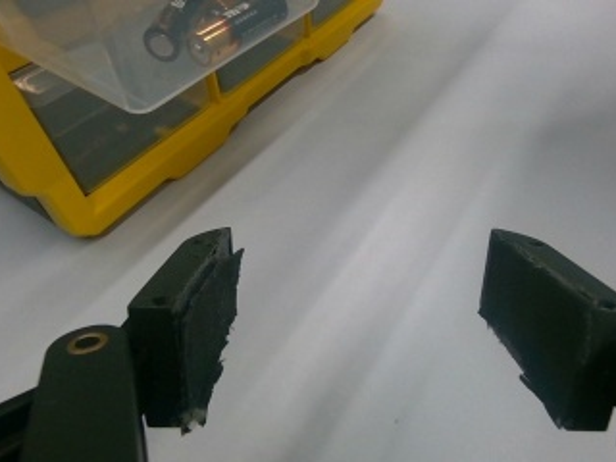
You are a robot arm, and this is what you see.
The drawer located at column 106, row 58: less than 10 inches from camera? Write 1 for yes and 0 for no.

1

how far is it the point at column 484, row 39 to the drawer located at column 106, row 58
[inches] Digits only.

15.7

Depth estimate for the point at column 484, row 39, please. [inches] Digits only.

16.5

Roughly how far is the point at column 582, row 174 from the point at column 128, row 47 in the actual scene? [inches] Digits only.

11.9

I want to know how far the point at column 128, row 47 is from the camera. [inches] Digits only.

5.5

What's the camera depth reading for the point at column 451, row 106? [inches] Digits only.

13.7

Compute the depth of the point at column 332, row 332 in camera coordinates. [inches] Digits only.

8.8

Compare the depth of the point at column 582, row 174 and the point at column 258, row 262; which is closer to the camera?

point at column 258, row 262

